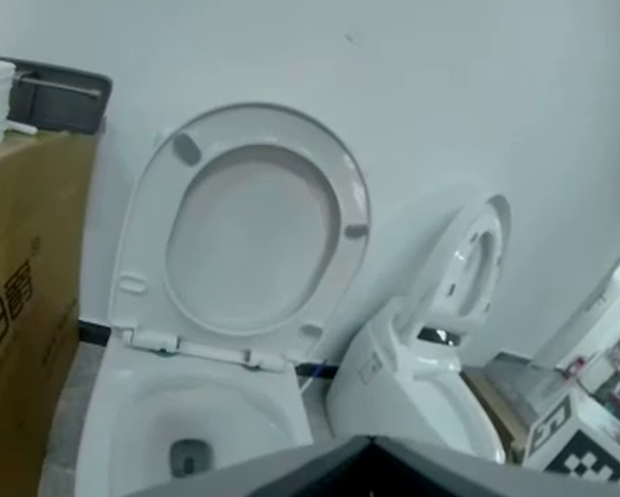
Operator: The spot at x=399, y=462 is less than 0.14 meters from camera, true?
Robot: Yes.
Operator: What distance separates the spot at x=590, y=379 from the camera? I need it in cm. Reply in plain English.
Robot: Looking through the camera, the spot at x=590, y=379 is about 285.8 centimeters away.
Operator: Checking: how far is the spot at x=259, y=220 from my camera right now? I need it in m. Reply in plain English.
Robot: From where the picture was taken, the spot at x=259, y=220 is about 0.415 meters away.
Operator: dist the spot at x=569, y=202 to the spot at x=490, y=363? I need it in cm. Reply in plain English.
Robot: The spot at x=569, y=202 and the spot at x=490, y=363 are 127.2 centimeters apart.
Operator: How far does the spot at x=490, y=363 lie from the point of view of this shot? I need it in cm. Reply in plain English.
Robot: Looking through the camera, the spot at x=490, y=363 is about 158.3 centimeters away.
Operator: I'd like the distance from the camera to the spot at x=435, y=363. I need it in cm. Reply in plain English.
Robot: The spot at x=435, y=363 has a depth from the camera of 78.8 centimeters.
